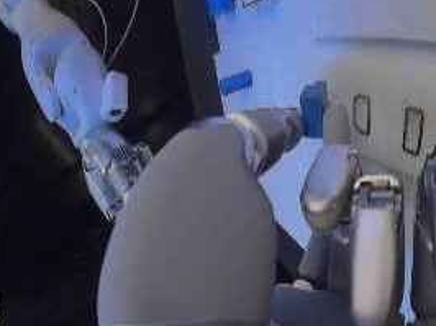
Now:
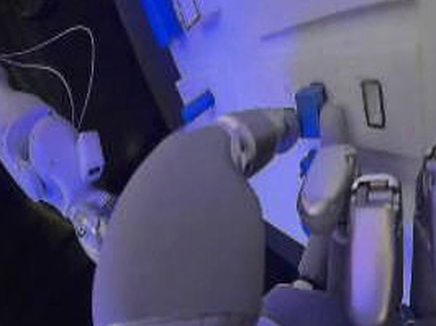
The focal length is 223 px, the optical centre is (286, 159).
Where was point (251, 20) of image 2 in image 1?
[311, 19]
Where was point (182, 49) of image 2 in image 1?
[229, 25]
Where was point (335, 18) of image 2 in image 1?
[393, 43]
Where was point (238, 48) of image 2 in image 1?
[290, 40]
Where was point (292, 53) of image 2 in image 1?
[345, 62]
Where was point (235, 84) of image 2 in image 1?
[278, 73]
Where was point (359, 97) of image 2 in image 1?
[401, 121]
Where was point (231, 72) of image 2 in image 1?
[277, 62]
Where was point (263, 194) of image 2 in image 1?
[273, 194]
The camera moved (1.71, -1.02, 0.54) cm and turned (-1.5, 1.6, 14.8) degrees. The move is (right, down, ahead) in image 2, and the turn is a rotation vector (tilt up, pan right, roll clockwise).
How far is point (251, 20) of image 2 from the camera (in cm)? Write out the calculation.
Match in image 1: (311, 19)
Lens distortion: too large to triangulate
Depth by eye ≈ 14.7 cm
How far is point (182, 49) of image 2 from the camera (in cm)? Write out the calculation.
Match in image 1: (229, 25)
Lens distortion: too large to triangulate
Depth by eye ≈ 26.0 cm
